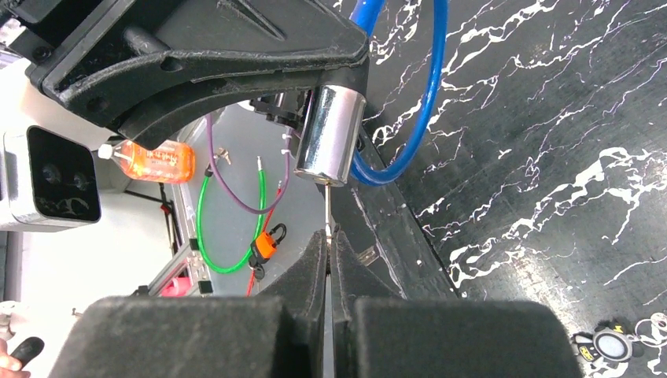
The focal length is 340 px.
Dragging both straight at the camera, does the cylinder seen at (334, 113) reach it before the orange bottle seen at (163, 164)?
yes
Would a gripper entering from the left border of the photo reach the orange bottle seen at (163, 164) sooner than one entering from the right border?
yes
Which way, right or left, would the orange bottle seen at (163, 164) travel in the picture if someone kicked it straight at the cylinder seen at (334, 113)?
right
